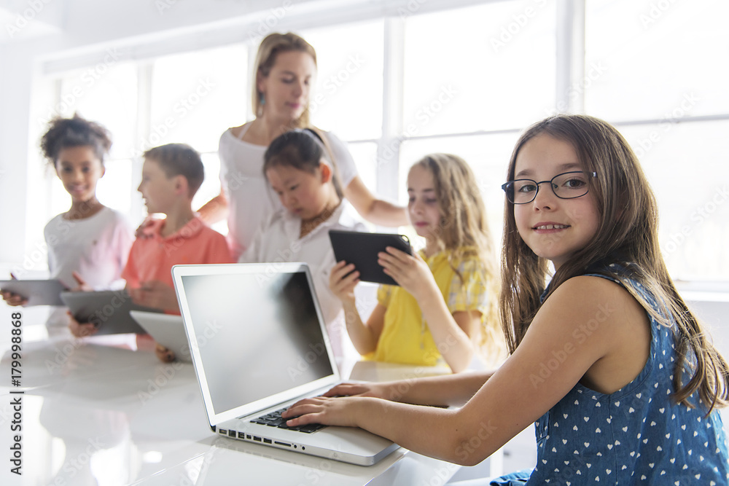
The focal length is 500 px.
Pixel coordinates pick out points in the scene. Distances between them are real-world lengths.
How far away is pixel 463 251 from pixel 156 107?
2.26 metres

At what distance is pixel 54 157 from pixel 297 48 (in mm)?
1265

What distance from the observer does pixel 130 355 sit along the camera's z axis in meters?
1.48

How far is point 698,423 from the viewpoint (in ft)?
2.32

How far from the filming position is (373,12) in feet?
7.33

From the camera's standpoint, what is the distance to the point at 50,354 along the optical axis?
1.46 m

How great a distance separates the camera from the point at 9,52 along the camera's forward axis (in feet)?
9.07

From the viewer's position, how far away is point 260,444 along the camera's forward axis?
2.55 ft

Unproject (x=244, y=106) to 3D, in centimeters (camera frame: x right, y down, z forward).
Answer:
(-64, -74, 267)

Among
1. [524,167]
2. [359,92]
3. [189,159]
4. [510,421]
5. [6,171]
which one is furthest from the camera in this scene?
[6,171]

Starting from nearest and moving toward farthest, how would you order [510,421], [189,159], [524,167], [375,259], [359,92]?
[510,421]
[524,167]
[375,259]
[189,159]
[359,92]

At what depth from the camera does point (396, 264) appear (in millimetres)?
1269

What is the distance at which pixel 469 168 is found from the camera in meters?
1.54

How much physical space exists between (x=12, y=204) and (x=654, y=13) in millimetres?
3337

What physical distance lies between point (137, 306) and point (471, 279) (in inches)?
41.5

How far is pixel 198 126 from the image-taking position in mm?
2859

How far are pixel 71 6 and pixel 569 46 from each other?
8.50 feet

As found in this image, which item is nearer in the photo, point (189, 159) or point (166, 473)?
point (166, 473)

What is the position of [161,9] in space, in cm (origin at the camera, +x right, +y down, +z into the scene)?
(-103, -119, 253)

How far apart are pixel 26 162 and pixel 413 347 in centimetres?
258

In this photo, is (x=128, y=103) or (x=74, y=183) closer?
(x=74, y=183)

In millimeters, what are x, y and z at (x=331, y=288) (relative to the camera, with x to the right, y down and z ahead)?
(-95, 132, 1422)

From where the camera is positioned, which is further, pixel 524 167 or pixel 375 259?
pixel 375 259
